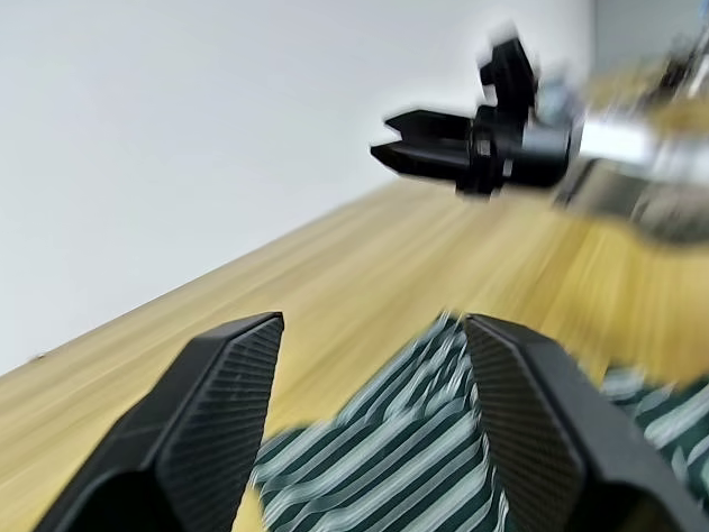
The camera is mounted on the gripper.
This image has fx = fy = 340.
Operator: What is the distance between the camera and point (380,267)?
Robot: 0.590 m
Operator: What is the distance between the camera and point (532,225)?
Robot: 0.544 m
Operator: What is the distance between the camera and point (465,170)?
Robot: 0.269 m
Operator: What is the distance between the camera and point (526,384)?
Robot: 0.062 m
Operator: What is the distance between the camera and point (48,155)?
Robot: 0.609 m
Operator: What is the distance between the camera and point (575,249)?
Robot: 0.438 m
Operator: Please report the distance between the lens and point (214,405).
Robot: 0.063 m
